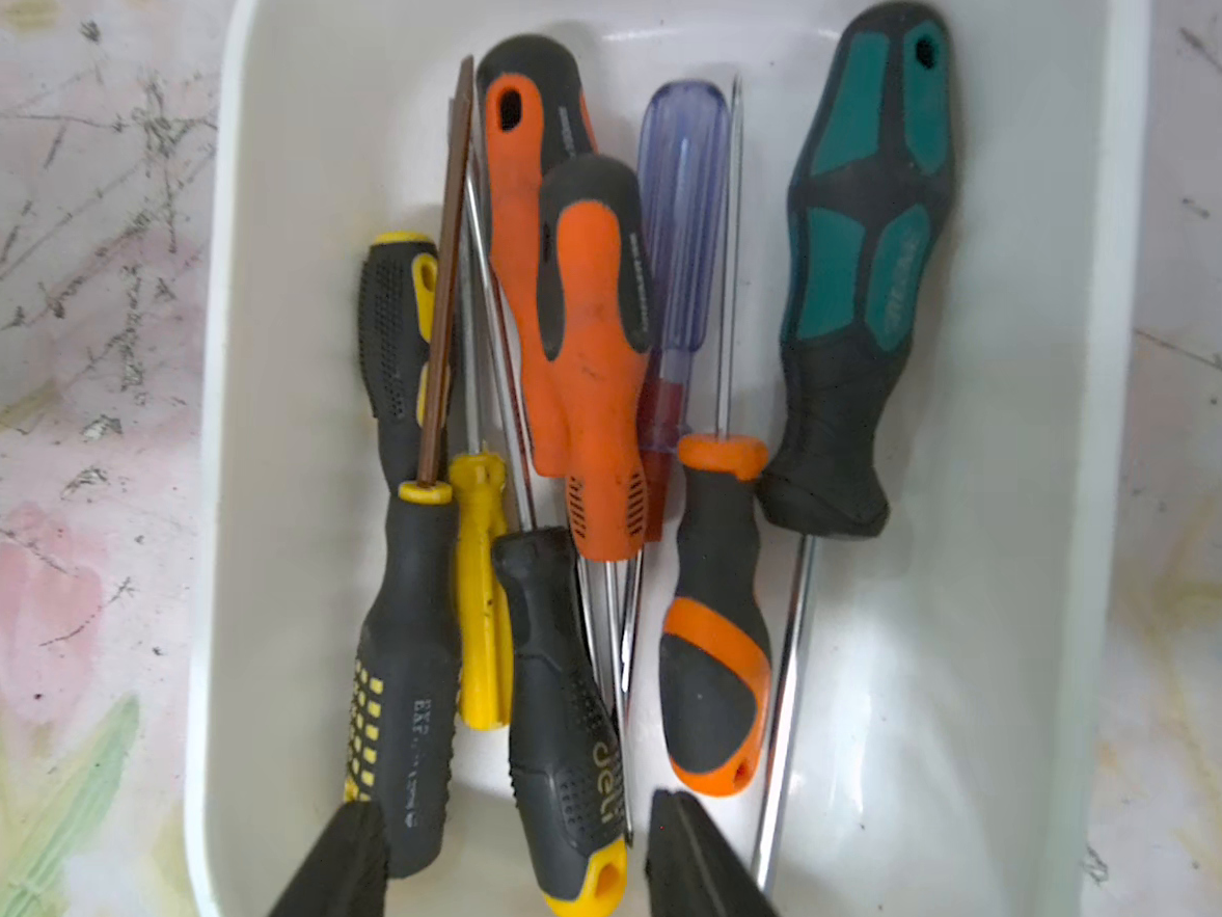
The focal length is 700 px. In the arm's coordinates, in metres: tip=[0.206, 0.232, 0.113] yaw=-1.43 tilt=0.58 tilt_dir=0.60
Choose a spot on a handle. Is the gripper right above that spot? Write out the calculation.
Handle: at (564, 738)
Spot straight below the gripper: (614, 658)
Offset right in the picture ≈ -0.008 m
Offset up in the picture ≈ -0.012 m
Picture right, in the arm's axes = (cos(yaw), sin(yaw)) = (cos(-1.43), sin(-1.43)) = (0.140, -0.990)
Picture up, in the arm's axes = (-sin(yaw), cos(yaw)) = (0.990, 0.140)
Move = offset right × picture right + offset up × picture up = -0.008 × (0.140, -0.990) + (-0.012) × (0.990, 0.140) = (-0.013, 0.006) m
New position = tip + move = (0.206, 0.232) + (-0.013, 0.006) = (0.193, 0.238) m
Length of the move = √((-0.013)² + 0.006²) = 0.014 m
Lined up (within 0.02 m)? 0.014 < 0.02, so yes
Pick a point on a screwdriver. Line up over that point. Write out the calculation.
Screwdriver: at (875, 167)
Spot straight below the gripper: (614, 658)
Offset right in the picture ≈ 0.059 m
Offset up in the picture ≈ 0.105 m
Picture right, in the arm's axes = (cos(yaw), sin(yaw)) = (cos(-1.43), sin(-1.43)) = (0.140, -0.990)
Picture up, in the arm's axes = (-sin(yaw), cos(yaw)) = (0.990, 0.140)
Move = offset right × picture right + offset up × picture up = 0.059 × (0.140, -0.990) + 0.105 × (0.990, 0.140) = (0.112, -0.044) m
New position = tip + move = (0.206, 0.232) + (0.112, -0.044) = (0.318, 0.188) m
Length of the move = √(0.112² + (-0.044)²) = 0.120 m
Lined up before the move (within 0.02 m)? 0.120 ≥ 0.02, so no
